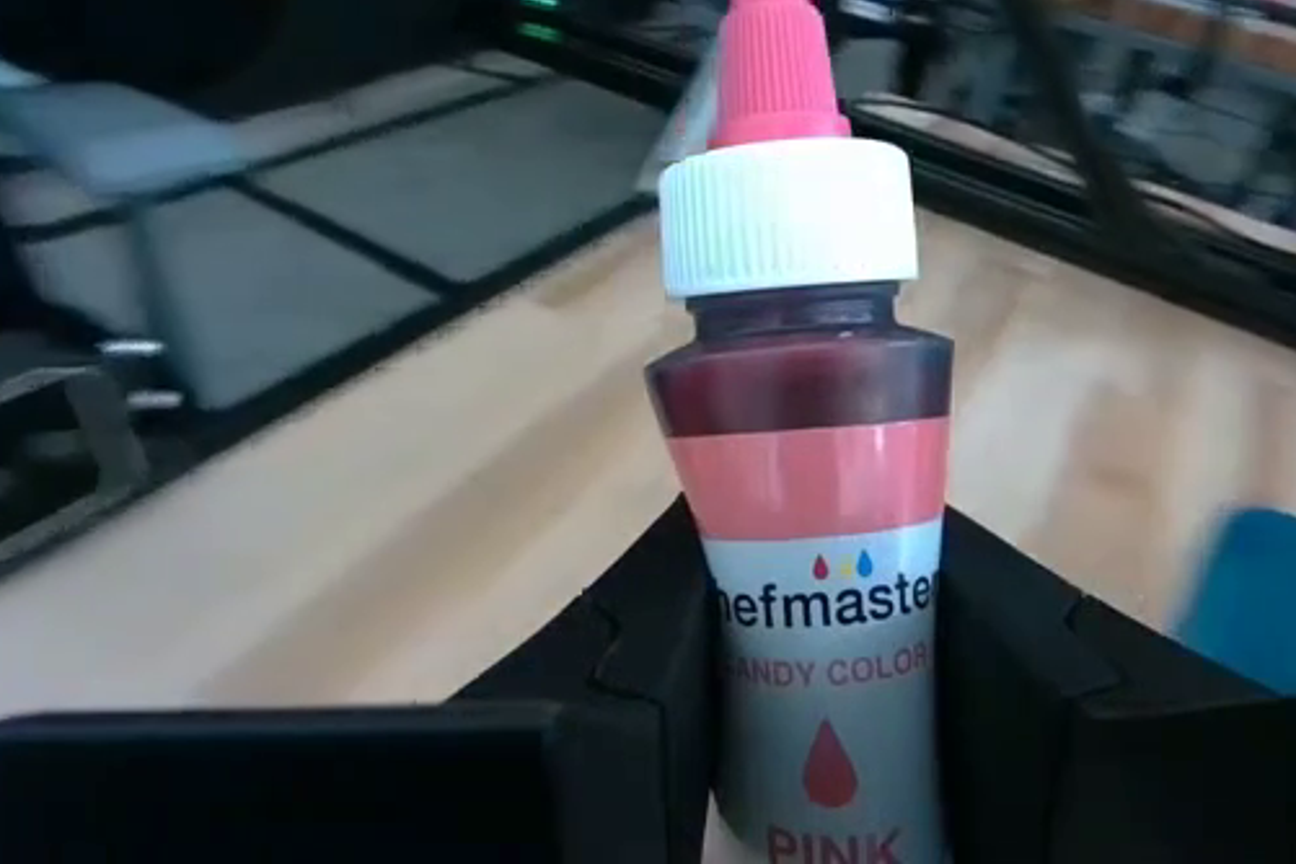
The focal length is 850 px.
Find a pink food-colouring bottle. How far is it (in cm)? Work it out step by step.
Position in the image: (803, 397)
Endpoints: (655, 398), (948, 398)
Apparent size = 948 - 655 = 293 px
Real size ≈ 2.8 cm
Distance = focal length * real size / apparent size = 850 * 2.8 / 293 = 8.1 cm
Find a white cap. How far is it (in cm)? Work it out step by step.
Position in the image: (790, 208)
Endpoints: (662, 225), (912, 204)
Apparent size = sqrt((912 - 662)^2 + (225 - 204)^2) = 251 px
Real size ≈ 2.5 cm
Distance = focal length * real size / apparent size = 850 * 2.5 / 251 = 8.5 cm
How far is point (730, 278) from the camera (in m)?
0.08
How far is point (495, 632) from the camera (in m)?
0.23
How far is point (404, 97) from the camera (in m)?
2.37
